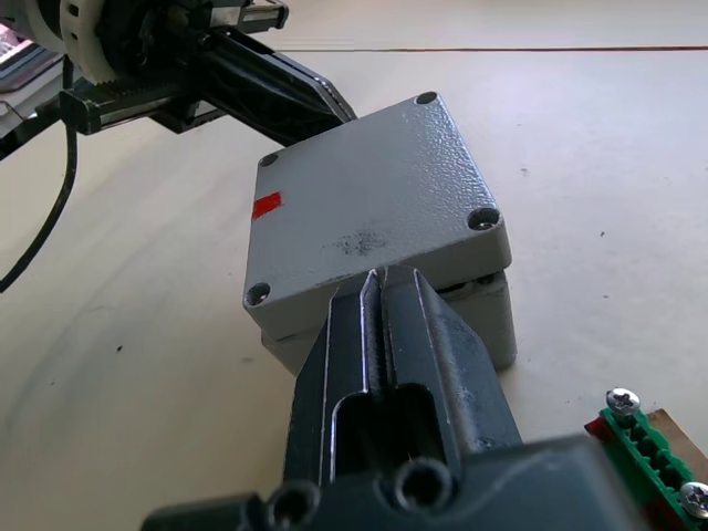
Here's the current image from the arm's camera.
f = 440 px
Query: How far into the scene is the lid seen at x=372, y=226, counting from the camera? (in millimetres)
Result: Around 115 mm.
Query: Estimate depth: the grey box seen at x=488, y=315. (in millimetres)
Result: It's 123 mm away.
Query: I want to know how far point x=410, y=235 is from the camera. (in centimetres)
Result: The depth is 10.8 cm.
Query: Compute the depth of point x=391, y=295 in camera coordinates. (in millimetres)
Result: 90 mm from the camera.
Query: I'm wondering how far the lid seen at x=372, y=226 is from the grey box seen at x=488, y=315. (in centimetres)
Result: It's about 4.3 cm.
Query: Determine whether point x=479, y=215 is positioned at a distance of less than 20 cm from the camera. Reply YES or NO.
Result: YES
